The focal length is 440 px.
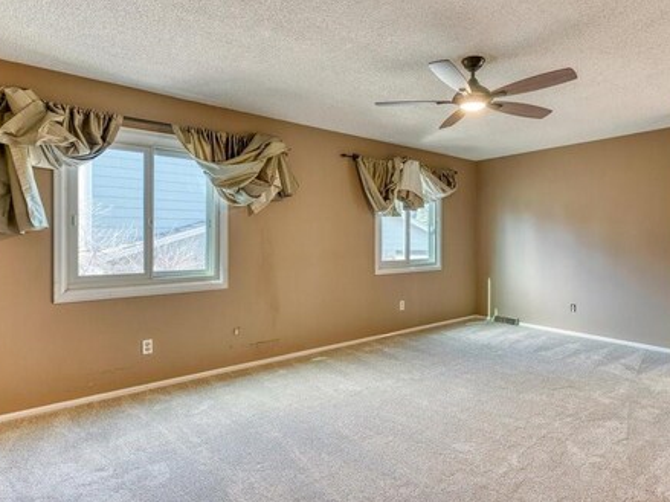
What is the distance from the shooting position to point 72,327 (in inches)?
139

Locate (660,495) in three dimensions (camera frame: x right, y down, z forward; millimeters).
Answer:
(1547, 1165, 1894)

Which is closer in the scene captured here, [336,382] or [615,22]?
[615,22]

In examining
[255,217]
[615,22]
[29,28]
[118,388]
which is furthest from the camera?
[255,217]

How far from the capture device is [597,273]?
4.88 meters

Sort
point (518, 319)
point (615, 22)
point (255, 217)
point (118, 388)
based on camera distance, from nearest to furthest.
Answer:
1. point (615, 22)
2. point (118, 388)
3. point (255, 217)
4. point (518, 319)

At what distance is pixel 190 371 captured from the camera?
4.04m

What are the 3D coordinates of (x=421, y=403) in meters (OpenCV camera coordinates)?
(0.66, 1.13, 3.19)

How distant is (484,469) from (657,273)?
3.56 m

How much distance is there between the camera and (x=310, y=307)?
476cm

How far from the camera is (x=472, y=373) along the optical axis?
3.82 m

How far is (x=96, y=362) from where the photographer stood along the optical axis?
3.62 m

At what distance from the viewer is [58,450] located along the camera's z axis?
9.15 ft

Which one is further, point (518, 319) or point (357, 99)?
point (518, 319)

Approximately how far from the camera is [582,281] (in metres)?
5.03

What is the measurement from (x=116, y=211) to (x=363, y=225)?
2515mm

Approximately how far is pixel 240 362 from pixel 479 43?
3406 millimetres

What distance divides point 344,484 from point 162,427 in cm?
141

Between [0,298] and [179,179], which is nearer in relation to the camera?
[0,298]

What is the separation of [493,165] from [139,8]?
4.93 meters

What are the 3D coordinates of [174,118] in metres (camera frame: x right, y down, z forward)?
(-1.33, -1.13, 3.94)

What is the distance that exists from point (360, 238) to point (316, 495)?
331 centimetres

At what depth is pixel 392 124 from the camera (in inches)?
179
